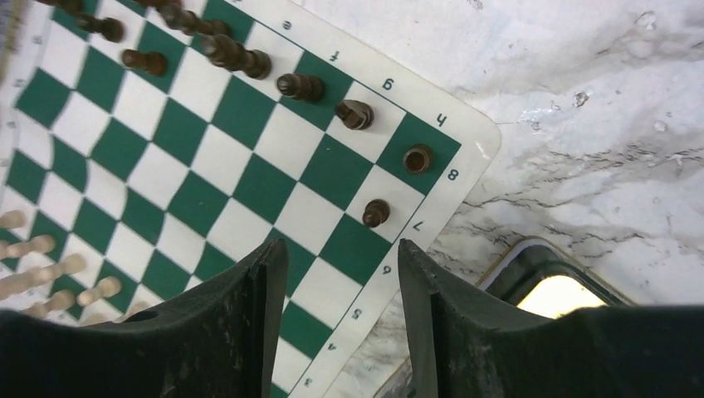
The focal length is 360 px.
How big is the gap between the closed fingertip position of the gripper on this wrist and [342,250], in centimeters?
9.1

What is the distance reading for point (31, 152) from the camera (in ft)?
0.94

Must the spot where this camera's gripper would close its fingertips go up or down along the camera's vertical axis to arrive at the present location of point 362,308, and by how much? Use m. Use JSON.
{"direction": "down", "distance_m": 0.054}

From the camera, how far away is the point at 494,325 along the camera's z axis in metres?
0.06

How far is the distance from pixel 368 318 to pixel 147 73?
9.00 inches

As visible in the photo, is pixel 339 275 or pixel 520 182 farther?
pixel 339 275

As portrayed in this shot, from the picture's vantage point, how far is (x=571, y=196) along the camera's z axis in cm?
20.2

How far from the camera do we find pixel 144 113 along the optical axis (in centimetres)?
25.6

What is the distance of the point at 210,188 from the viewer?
0.25 metres

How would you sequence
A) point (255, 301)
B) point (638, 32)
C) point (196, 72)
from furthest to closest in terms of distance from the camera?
1. point (196, 72)
2. point (638, 32)
3. point (255, 301)

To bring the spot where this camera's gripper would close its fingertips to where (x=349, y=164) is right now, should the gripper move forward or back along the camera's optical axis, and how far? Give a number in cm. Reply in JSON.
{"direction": "forward", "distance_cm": 7.8}

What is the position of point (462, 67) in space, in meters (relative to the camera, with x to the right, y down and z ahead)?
(0.061, -0.076, 0.203)

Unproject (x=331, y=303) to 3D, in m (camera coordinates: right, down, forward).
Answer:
(-0.015, 0.070, 0.248)

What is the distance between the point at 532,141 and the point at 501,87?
35 mm

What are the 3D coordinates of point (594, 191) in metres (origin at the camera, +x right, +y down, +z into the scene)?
(0.134, -0.006, 0.198)

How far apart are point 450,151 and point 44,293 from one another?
1.196ft

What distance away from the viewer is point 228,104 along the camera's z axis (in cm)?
24.0

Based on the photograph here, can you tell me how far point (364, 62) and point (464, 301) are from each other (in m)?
0.17

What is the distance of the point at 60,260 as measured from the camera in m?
0.30

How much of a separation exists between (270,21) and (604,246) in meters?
0.24

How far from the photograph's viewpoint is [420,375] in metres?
0.10

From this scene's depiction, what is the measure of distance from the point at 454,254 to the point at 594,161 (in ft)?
0.30

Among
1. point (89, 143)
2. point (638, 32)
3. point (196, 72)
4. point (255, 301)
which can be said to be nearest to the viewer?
point (255, 301)

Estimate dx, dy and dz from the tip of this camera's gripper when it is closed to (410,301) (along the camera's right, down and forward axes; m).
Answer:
(0.023, 0.013, -0.035)

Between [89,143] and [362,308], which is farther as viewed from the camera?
[89,143]

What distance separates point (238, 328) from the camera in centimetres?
8.7
